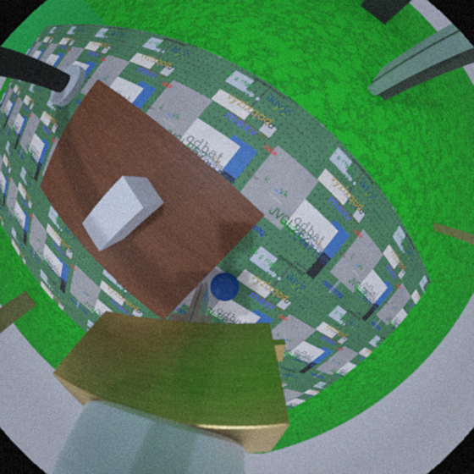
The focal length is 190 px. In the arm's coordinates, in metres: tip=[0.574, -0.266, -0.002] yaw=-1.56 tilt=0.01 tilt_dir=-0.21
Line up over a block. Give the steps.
Block: pixel (121, 211)
Going straight down, the gripper lands at: (214, 257)
Gap right in the image ≈ -0.097 m
Gap up in the image ≈ 0.077 m
Image right, in the arm's axes = (cos(yaw), sin(yaw)) = (cos(-1.56), sin(-1.56)) = (0.011, -1.000)
Image up, in the arm's axes = (-sin(yaw), cos(yaw)) = (1.000, 0.011)
Move = gap right * image right + gap up * image up = -0.097 * (0.011, -1.000) + 0.077 * (1.000, 0.011) = (0.076, 0.098) m
Target = tip + move = (0.574, -0.266) + (0.076, 0.098) = (0.650, -0.168) m
Length of the move = sqrt(0.076^2 + 0.098^2) = 0.124 m
Lined up to begin with (within 0.02 m)? 0.124 >= 0.02, so no
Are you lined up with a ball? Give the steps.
Ball: pixel (224, 286)
Going straight down, the gripper lands at: (214, 257)
Gap right in the image ≈ 0.016 m
Gap up in the image ≈ -0.025 m
Image right, in the arm's axes = (cos(yaw), sin(yaw)) = (cos(-1.56), sin(-1.56)) = (0.011, -1.000)
Image up, in the arm's axes = (-sin(yaw), cos(yaw)) = (1.000, 0.011)
Move = gap right * image right + gap up * image up = 0.016 * (0.011, -1.000) + (-0.025) * (1.000, 0.011) = (-0.025, -0.016) m
Target = tip + move = (0.574, -0.266) + (-0.025, -0.016) = (0.549, -0.282) m
Length of the move = sqrt((-0.025)^2 + (-0.016)^2) = 0.030 m
Lined up (within 0.02 m)? 0.030 >= 0.02, so no
